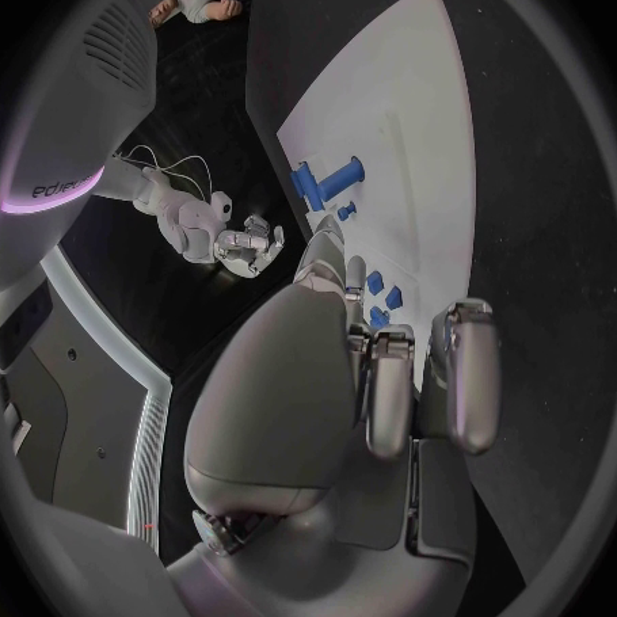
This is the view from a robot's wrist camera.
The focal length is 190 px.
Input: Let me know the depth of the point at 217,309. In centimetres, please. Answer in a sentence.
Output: The estimated depth of the point at 217,309 from the camera is 125.1cm.
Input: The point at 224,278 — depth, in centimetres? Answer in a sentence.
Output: The distance from the camera to the point at 224,278 is 115.1cm.
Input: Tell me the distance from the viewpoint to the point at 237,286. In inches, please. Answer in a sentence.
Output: The point at 237,286 is at a depth of 48.3in.
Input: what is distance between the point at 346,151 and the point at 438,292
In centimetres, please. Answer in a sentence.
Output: The real-world distance between the point at 346,151 and the point at 438,292 is approximately 13.4cm.
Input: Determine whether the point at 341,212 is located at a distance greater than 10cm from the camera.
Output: yes
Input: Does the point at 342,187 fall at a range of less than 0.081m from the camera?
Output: no
